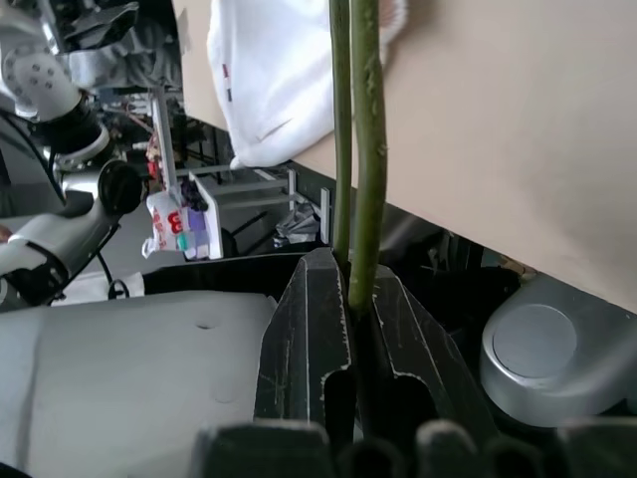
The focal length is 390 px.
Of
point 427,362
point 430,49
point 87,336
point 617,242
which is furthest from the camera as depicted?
point 87,336

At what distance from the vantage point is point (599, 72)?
4.76 inches

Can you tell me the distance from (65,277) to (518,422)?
17.00 inches

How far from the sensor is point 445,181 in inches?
7.40

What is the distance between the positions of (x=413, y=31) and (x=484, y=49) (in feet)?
0.14

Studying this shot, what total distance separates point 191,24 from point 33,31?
1.176 feet

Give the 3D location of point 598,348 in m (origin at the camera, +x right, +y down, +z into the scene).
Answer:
(0.192, 0.074, 0.261)

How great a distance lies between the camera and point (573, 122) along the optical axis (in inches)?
5.14

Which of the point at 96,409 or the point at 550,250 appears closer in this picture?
the point at 550,250

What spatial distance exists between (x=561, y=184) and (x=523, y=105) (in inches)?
1.30

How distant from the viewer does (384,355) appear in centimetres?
6.1

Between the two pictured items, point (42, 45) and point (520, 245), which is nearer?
point (520, 245)

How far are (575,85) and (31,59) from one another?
0.41 metres

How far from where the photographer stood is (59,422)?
21.9 centimetres

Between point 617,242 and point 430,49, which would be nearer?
point 617,242

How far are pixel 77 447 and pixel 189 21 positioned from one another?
646 millimetres

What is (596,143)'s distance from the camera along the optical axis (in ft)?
0.41

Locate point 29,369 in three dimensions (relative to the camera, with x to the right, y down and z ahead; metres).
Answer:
(-0.178, 0.082, 0.242)

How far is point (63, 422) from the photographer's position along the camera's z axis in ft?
0.72

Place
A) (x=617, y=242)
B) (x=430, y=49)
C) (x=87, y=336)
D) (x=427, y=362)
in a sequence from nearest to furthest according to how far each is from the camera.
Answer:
(x=427, y=362) → (x=617, y=242) → (x=430, y=49) → (x=87, y=336)

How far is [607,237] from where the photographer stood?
0.13 metres

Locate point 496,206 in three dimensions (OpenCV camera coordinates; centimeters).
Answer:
(7.7, -1.3, 16.5)

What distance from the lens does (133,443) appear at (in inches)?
8.55
